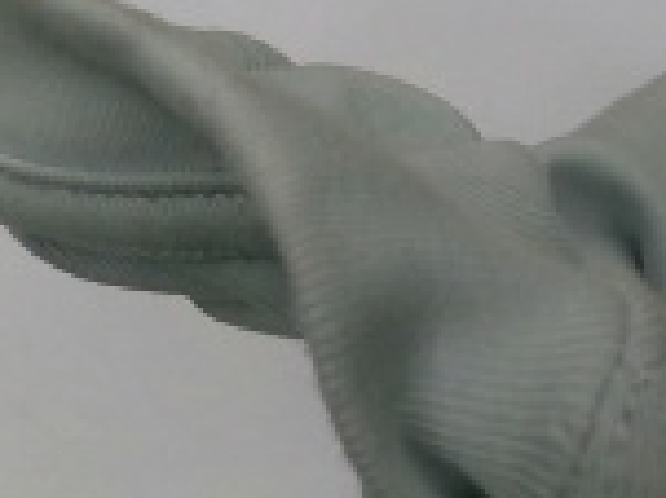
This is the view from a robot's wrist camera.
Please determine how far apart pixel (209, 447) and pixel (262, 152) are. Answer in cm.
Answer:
25
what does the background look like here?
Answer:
it's a plain, light grey surface with nothing else on it.
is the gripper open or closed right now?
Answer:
can't tell, since no gripper fingers are visible in the photo.
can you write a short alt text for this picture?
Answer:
a blurry close-up of twisted grey-green fabric with a visible seam against a plain pale background.
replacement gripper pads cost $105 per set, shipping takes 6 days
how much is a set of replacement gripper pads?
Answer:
$105 per set
